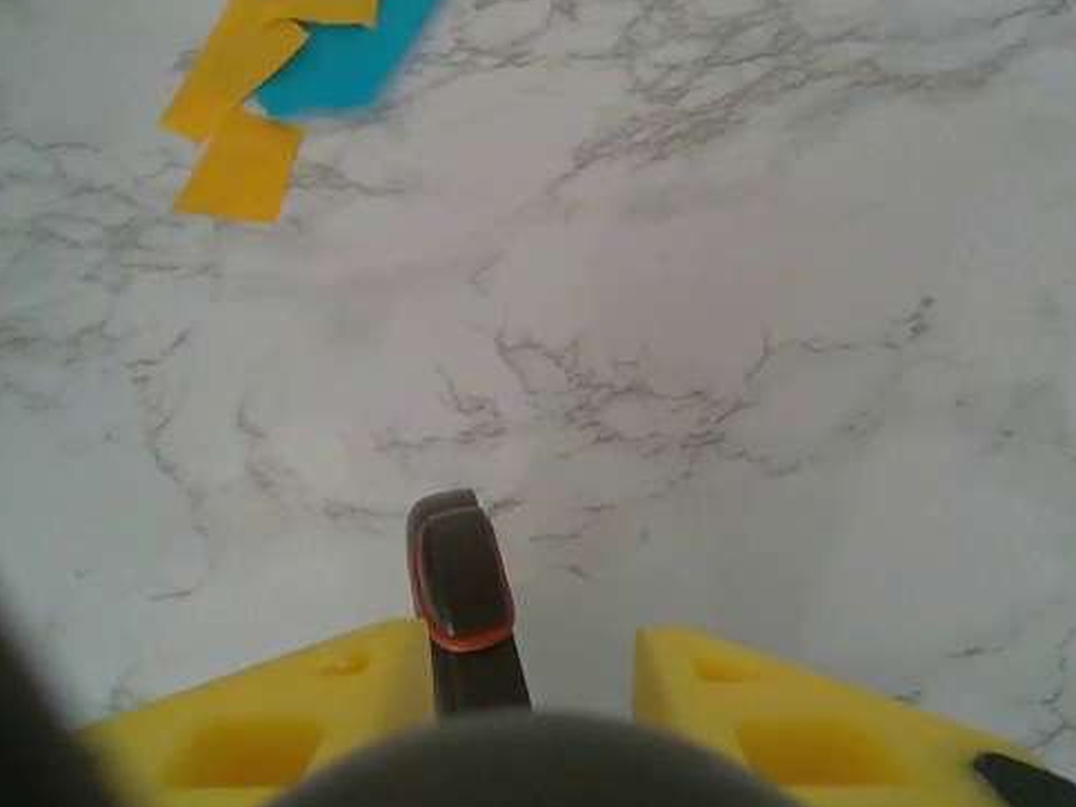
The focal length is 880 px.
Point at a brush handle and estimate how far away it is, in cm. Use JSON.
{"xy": [461, 601], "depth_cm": 15.5}
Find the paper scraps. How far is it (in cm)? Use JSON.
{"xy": [296, 67], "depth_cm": 38.3}
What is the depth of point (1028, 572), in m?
0.253
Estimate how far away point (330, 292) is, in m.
0.338
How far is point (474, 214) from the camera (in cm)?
33.7
